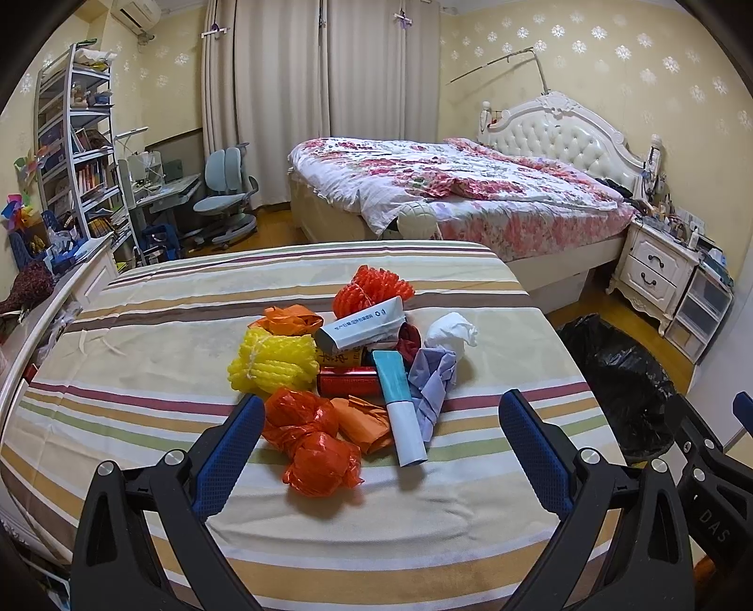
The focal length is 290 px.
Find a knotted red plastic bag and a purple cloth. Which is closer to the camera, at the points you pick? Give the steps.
Knotted red plastic bag: pixel (301, 425), depth ≈ 16.9 cm
Purple cloth: pixel (432, 372), depth ≈ 21.4 cm
Depths: 16.9 < 21.4
Answer: knotted red plastic bag
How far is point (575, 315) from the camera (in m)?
1.327
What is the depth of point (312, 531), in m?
0.137
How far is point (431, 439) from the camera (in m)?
0.194
